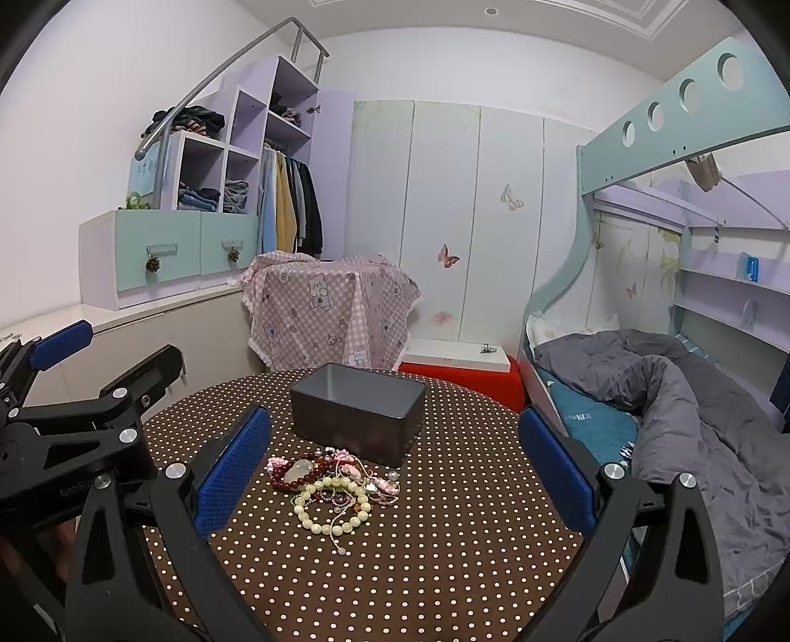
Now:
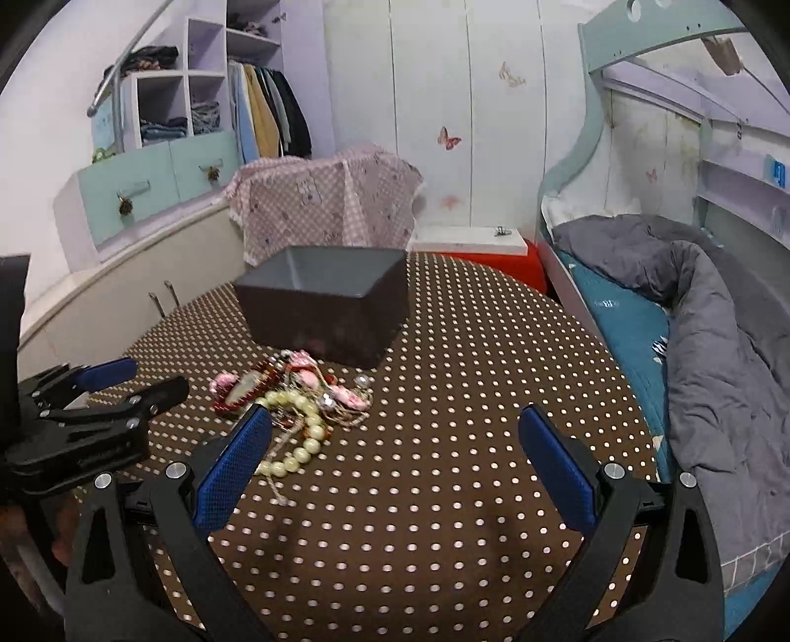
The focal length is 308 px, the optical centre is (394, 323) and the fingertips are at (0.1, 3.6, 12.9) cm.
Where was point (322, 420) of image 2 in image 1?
[368, 500]
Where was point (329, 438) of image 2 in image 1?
[371, 512]
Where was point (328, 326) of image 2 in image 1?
[365, 434]
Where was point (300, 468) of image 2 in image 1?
[352, 531]
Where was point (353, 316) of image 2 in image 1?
[387, 430]
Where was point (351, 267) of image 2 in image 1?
[387, 392]
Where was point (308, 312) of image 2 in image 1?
[349, 421]
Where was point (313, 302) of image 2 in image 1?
[356, 415]
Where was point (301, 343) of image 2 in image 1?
[340, 443]
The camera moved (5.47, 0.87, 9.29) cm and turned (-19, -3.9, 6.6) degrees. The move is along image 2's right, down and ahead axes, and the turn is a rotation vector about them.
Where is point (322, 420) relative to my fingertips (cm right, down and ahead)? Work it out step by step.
Same point in image 1: (368, 500)
Lens distortion: noticeable, but triangulation still works here
Without the rotation = (368, 500) rotated by (19, 3.9, -6.6) degrees = (404, 383)
Disparity in x = 404 - 322 = 82 px
Pixels from centre = 404 - 394 = 10 px
Depth = (focal length * move right - pixels from centre * move ahead) / disparity = (308 * 5.47 - 10 * 9.29) / 82 = (1684.76 - 92.9) / 82 = 1591.86 / 82 = 19.4 cm
Right of the camera: about -4.8 cm
Down from the camera: about 6.5 cm
From the fingertips = (right, down, depth) - fingertips = (-4.8, 6.5, 19.4) - (0.1, 3.6, 12.9) = (-4.9, 2.9, 6.5) cm
Would the fingertips close on that exact spot? no
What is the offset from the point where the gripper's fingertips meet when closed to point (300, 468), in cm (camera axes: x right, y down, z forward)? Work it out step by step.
Same point in image 1: (352, 531)
Lens distortion: too large to triangulate
Depth: about 16.8 cm
Right of the camera: about -5.8 cm
Down from the camera: about 9.0 cm
From the fingertips = (right, down, depth) - fingertips = (-5.8, 9.0, 16.8) - (0.1, 3.6, 12.9) = (-5.9, 5.4, 3.9) cm
Would the fingertips close on that exact spot? no
